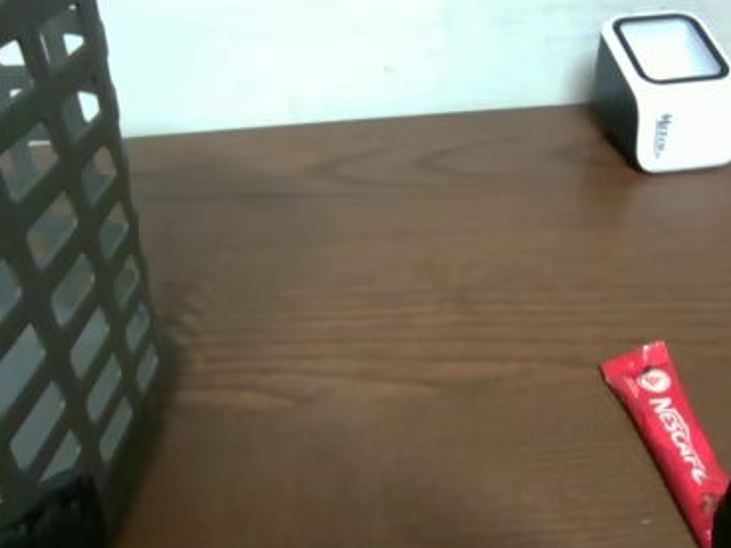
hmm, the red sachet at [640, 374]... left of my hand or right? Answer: right
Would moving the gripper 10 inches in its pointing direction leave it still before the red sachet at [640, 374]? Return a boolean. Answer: False
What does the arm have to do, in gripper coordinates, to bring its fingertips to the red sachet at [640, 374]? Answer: 4.6 inches to the right, then 4.2 inches down, then 7.5 inches forward
